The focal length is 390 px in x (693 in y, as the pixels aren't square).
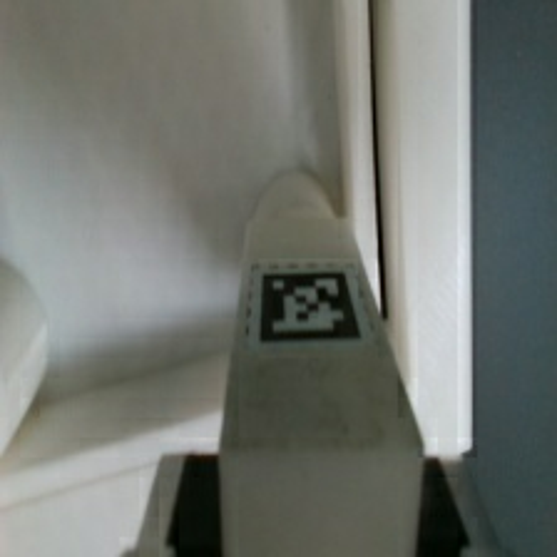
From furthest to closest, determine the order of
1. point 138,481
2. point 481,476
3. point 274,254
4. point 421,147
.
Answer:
point 481,476
point 138,481
point 421,147
point 274,254

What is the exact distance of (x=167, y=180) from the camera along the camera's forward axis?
0.456ft

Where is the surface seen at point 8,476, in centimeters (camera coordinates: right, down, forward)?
(-9.4, 3.9, 13.4)

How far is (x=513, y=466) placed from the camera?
0.17m

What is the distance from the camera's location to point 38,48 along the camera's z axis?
5.13 inches

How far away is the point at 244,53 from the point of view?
13.2 centimetres

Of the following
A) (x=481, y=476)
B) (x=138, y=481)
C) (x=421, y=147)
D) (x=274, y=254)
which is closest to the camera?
(x=274, y=254)

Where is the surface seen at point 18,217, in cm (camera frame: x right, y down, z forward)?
(-9.4, -1.1, 14.1)

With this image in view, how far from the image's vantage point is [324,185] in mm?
140

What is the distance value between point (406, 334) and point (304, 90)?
57 mm

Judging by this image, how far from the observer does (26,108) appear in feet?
0.44

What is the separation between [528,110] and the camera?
0.459 feet

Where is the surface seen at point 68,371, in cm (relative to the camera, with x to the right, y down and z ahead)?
(-8.2, 2.1, 15.2)

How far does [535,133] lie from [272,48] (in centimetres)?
9.6

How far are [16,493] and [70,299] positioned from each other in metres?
0.04

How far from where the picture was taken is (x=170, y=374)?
15.2 centimetres

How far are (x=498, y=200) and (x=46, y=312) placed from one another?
170 millimetres

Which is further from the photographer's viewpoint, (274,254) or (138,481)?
(138,481)

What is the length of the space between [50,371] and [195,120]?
3.14 inches

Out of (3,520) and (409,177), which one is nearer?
(409,177)

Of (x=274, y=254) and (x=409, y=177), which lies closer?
(x=274, y=254)

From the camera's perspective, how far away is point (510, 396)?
6.39 inches

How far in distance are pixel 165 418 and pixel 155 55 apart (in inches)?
2.74
